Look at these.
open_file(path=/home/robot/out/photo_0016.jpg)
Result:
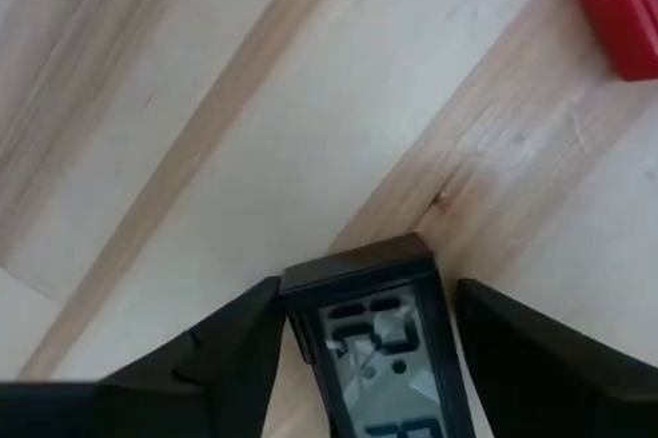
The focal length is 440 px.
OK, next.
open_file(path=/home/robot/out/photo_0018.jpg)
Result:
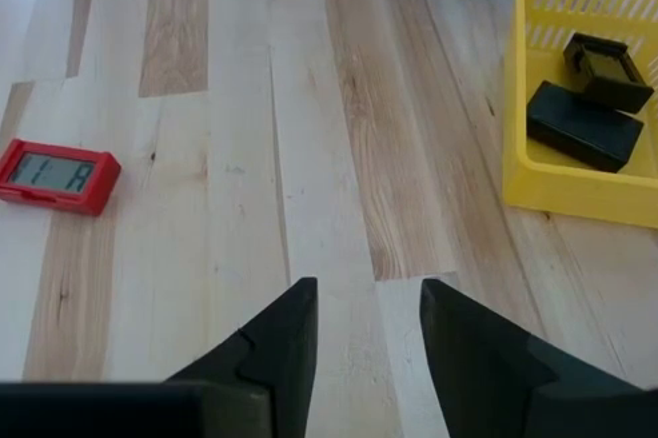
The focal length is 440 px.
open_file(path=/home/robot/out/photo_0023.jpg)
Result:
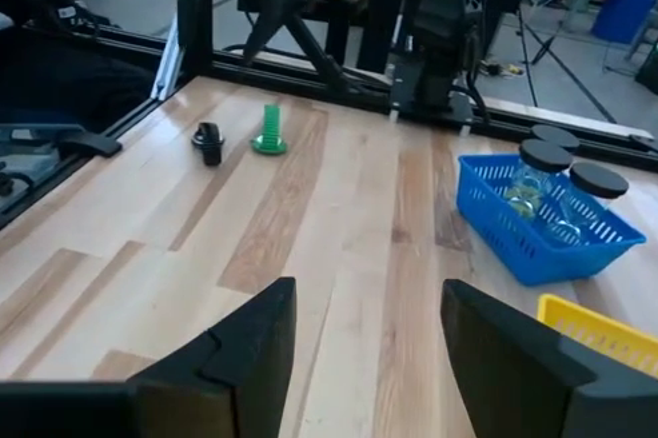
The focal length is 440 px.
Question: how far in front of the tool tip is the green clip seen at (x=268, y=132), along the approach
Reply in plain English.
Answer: Looks like 41.9 cm.

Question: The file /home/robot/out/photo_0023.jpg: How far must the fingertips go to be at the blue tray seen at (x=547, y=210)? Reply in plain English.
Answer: roughly 38.3 cm

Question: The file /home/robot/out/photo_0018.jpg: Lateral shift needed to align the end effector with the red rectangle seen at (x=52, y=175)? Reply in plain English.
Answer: About 16.9 cm to the left.

